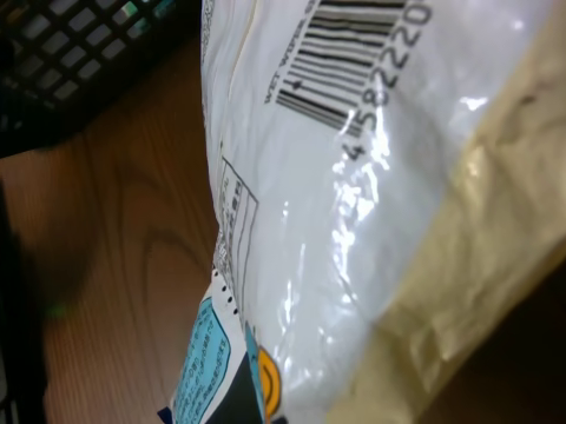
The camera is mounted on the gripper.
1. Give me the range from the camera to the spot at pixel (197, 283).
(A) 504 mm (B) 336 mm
(B) 336 mm
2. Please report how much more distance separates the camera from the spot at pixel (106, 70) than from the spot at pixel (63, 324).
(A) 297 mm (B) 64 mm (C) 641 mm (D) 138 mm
(B) 64 mm
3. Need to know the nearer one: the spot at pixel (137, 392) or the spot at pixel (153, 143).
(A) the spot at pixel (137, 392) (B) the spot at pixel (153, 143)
(A) the spot at pixel (137, 392)
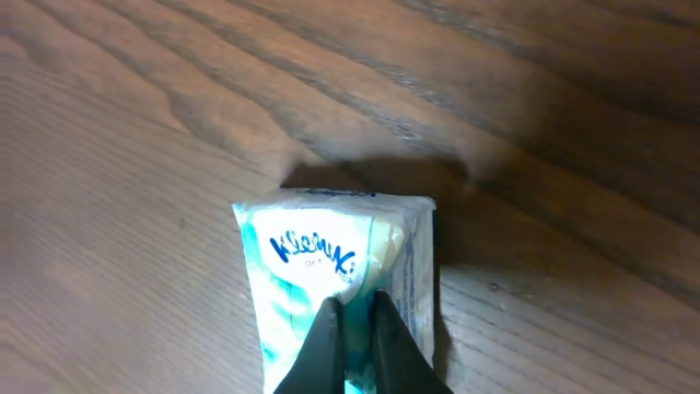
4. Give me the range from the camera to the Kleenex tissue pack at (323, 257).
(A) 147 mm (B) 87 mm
(B) 87 mm
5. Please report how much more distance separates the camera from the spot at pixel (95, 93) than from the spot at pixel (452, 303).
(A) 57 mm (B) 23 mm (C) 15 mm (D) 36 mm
(D) 36 mm
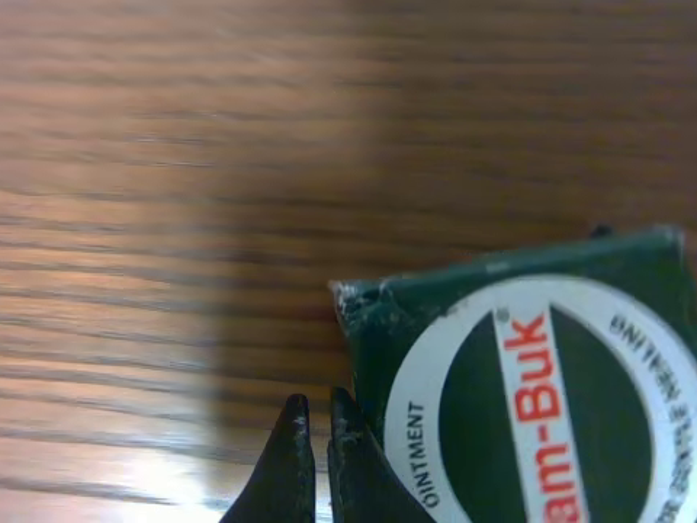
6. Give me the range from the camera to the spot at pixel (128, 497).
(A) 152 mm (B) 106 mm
(B) 106 mm
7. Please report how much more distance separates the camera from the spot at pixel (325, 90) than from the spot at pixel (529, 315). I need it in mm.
21 mm
